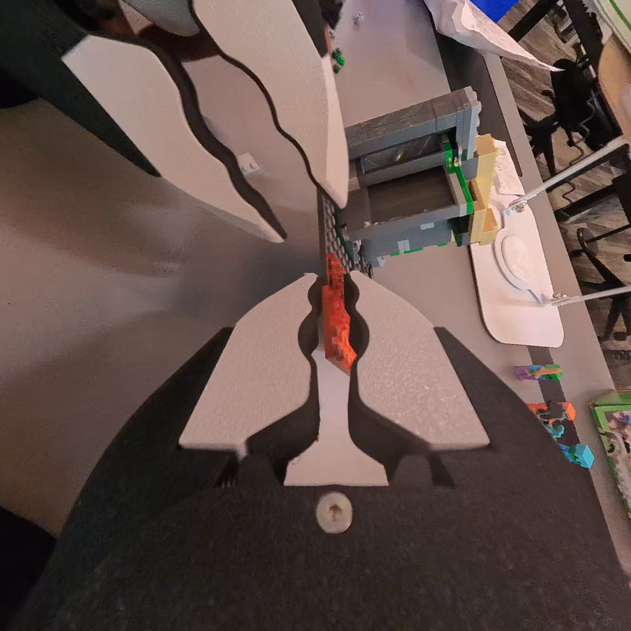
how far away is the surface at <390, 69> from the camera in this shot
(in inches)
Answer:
about 14.6 in
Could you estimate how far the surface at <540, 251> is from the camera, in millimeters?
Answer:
about 421 mm
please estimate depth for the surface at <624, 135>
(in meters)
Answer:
about 0.259 m
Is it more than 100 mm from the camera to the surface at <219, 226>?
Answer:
yes
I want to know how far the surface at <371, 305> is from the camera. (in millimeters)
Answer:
about 104 mm
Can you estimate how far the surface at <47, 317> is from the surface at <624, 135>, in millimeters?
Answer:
about 471 mm
